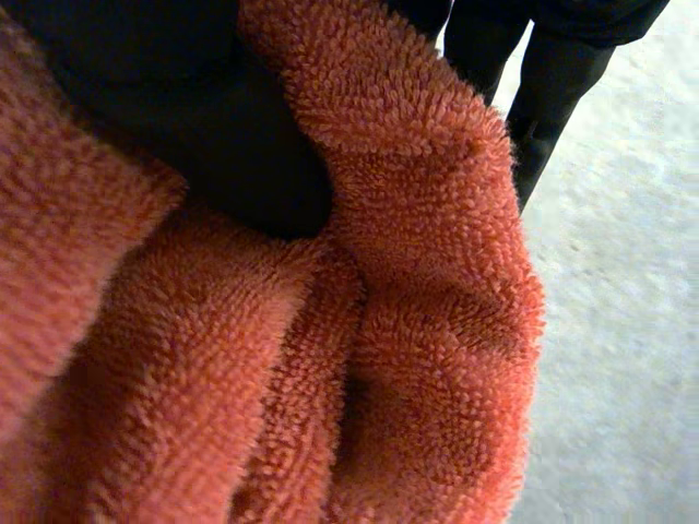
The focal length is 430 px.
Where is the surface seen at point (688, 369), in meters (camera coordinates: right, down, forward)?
(0.502, 0.163, 0.623)

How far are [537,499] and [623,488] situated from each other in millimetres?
143

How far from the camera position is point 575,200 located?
0.543 metres

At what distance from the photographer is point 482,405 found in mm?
75

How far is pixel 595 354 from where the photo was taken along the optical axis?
0.582 meters

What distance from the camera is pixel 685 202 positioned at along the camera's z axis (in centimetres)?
58.1

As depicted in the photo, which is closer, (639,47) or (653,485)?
(639,47)

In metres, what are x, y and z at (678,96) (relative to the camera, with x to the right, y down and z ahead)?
(0.436, -0.212, 0.557)

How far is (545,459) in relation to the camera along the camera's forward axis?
58.7 centimetres

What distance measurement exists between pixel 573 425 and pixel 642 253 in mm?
253

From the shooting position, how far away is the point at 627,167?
1.817ft

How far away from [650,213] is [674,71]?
0.183 m

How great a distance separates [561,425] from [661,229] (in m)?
0.299

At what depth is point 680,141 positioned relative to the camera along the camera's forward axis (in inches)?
22.33

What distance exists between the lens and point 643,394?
0.611 metres

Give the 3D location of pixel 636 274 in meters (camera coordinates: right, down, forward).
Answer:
(0.395, 0.022, 0.579)

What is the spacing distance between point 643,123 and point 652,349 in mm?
312

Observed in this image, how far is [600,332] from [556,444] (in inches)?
6.55

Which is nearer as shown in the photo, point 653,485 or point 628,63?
point 628,63

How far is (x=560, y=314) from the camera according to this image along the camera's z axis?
561mm
